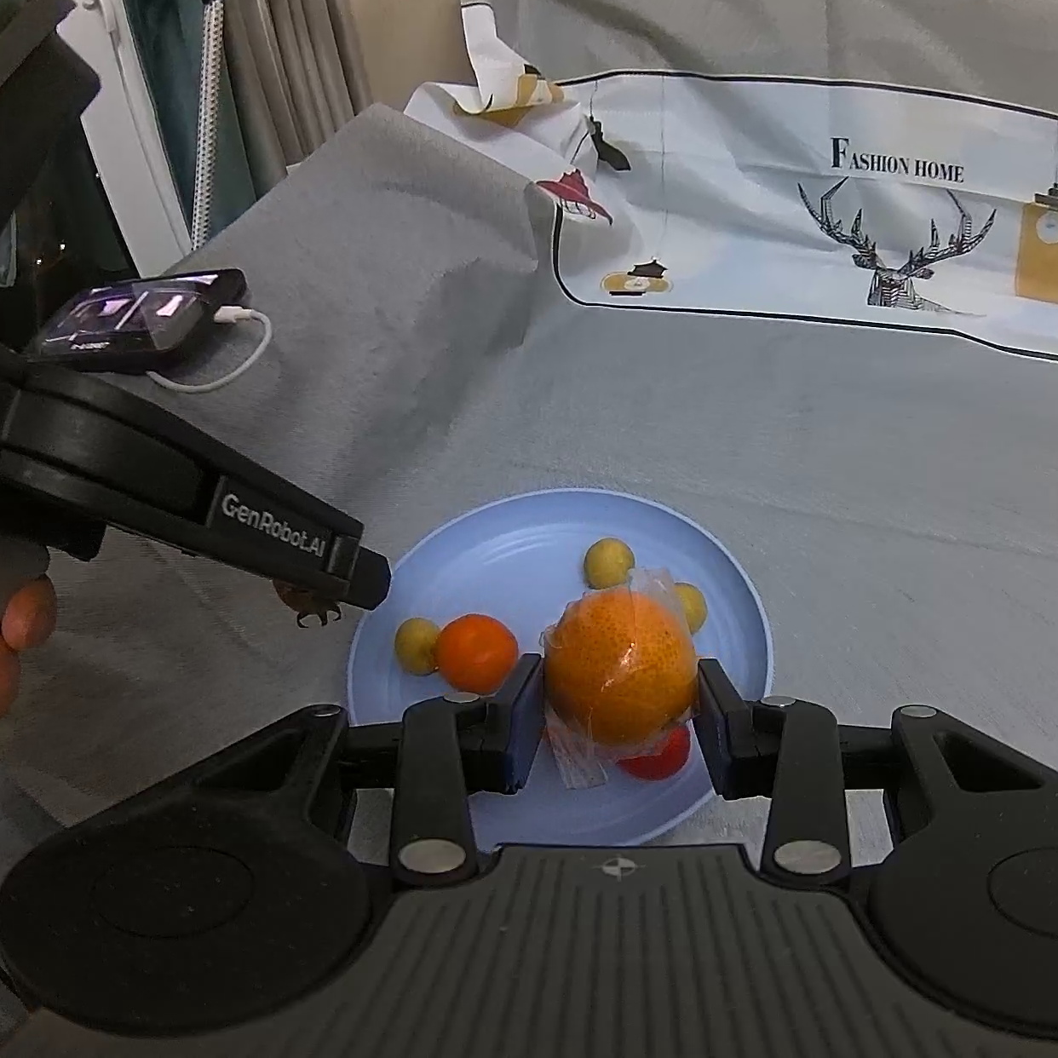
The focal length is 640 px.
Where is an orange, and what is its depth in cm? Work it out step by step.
Pixel: (619, 656)
Edges: (559, 715), (678, 616)
Size in the image = √((678 − 559)² + (715 − 616)²) = 155 px
Actual size ≈ 3.2 cm
Depth = focal length × actual size ÷ size in the image = 640 × 3.2 ÷ 155 = 13.2 cm
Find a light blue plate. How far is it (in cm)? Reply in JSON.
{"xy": [506, 560], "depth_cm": 33.8}
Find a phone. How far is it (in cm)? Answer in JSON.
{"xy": [127, 325], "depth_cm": 25.5}
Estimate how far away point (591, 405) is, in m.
0.440
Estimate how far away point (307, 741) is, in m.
0.078
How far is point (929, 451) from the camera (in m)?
0.385
